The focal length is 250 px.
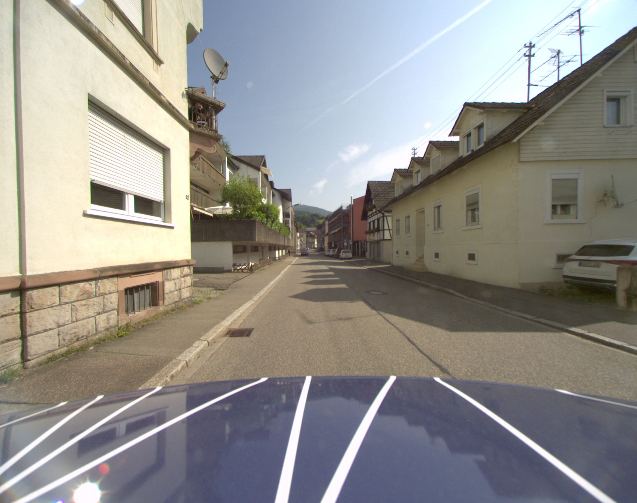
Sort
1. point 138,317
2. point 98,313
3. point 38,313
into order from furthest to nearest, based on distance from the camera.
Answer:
point 138,317, point 98,313, point 38,313

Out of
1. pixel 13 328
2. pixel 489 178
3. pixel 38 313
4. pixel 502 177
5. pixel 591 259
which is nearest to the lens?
pixel 13 328

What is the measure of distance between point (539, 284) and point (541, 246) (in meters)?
1.30

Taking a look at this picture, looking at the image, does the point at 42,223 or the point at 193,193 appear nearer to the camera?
the point at 42,223

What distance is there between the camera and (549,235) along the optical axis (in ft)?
28.9

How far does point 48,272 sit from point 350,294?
305 inches

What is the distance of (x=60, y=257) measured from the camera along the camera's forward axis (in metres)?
3.13

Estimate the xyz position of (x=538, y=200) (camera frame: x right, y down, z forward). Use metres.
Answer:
(7.39, -1.71, 8.74)

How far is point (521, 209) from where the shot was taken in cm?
872

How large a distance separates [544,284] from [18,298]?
12518mm

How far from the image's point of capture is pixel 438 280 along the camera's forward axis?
12518 mm

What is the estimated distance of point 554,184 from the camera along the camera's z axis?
345 inches

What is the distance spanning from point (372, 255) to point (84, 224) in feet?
99.3

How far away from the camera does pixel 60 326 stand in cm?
307

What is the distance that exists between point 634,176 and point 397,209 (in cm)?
1255

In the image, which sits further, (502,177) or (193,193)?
(193,193)

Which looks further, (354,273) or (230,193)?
(354,273)

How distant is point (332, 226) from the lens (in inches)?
2555

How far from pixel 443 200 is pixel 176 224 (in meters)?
12.8

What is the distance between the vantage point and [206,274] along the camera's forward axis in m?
15.0

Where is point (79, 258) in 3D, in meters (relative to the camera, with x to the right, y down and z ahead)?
(-3.40, 0.10, 3.40)

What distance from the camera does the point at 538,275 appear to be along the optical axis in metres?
8.75

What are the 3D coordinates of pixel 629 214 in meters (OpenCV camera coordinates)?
(10.45, -1.24, 8.85)
